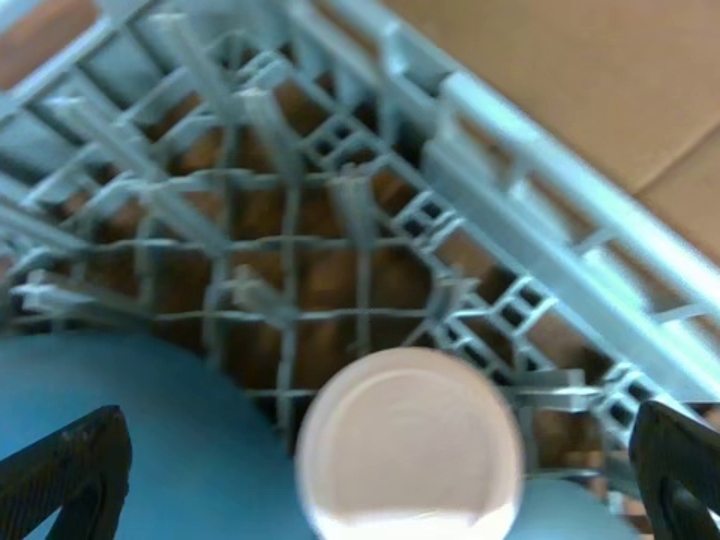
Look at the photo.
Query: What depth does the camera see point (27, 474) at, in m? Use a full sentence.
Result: The range from the camera to point (27, 474) is 0.067 metres.
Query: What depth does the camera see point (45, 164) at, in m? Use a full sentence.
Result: The range from the camera to point (45, 164) is 0.270 metres.
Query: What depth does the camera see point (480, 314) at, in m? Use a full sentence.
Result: The range from the camera to point (480, 314) is 0.238 metres.
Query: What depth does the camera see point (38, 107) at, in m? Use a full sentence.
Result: The range from the camera to point (38, 107) is 0.246 metres.
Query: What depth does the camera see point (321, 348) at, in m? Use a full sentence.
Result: The range from the camera to point (321, 348) is 0.246 metres.
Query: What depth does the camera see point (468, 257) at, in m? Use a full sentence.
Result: The range from the camera to point (468, 257) is 0.256 metres.
